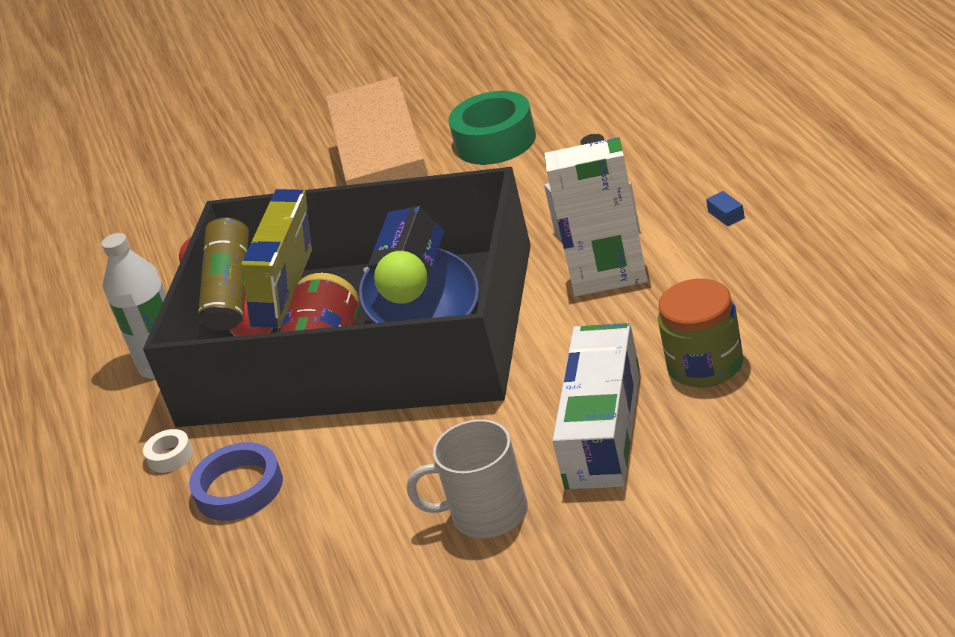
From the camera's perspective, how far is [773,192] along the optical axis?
2.172 meters

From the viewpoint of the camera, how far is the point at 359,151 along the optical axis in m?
2.281

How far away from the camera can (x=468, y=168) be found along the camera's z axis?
2372 millimetres

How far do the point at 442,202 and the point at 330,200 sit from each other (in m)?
0.141

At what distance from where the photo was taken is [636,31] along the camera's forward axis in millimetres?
2577

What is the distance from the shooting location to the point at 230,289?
6.801ft

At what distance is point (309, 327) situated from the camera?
198.8 centimetres

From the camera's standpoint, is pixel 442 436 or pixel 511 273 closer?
pixel 442 436

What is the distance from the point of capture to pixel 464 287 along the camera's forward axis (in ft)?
6.907

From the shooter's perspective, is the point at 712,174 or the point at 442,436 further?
the point at 712,174

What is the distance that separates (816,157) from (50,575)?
1072 millimetres

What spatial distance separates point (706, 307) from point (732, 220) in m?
0.301

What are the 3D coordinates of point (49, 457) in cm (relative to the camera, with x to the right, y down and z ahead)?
(-50.8, 16.5, 205.4)

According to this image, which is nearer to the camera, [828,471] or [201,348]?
[828,471]

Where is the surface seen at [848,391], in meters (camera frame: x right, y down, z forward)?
(0.396, 0.078, 1.848)

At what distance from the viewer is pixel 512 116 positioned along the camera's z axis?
236.1 centimetres

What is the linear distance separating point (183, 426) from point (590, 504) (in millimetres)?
532
